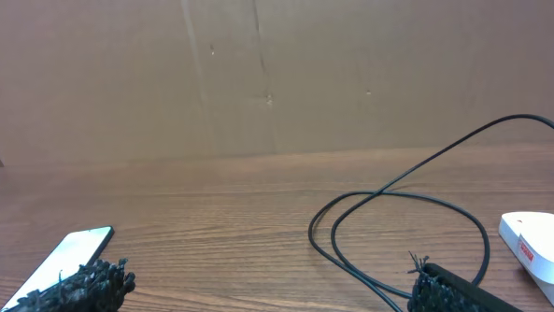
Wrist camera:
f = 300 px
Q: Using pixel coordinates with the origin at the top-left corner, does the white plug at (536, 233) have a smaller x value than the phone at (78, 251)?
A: no
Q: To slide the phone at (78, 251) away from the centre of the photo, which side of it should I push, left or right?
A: right
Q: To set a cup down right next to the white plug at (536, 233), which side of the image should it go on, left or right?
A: right
